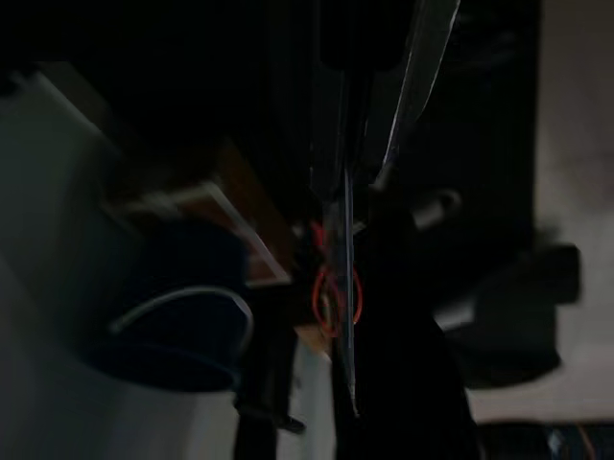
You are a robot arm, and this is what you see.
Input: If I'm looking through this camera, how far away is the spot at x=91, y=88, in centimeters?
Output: 91.2 cm from the camera.
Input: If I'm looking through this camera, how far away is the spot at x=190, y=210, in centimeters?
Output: 88.9 cm from the camera.
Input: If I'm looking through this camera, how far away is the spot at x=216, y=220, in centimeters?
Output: 90.1 cm from the camera.
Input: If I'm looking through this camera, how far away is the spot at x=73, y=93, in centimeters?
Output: 92.4 cm from the camera.
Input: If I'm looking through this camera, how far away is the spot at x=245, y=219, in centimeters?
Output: 91.0 cm from the camera.
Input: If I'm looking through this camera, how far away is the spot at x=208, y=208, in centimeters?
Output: 88.6 cm from the camera.
